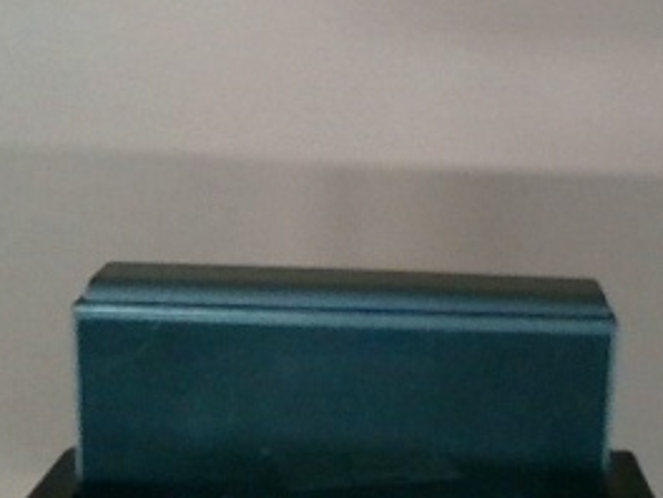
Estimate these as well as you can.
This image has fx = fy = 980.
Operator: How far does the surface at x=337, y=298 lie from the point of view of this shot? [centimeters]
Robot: 13.4 cm.
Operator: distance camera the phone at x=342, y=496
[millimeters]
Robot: 138 mm.
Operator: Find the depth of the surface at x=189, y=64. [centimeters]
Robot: 21.2 cm.
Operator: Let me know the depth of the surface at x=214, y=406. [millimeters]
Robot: 136 mm.
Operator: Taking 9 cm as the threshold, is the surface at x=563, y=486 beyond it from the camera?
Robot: Yep.
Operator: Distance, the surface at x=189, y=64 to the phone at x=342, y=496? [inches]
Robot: 4.3 in.
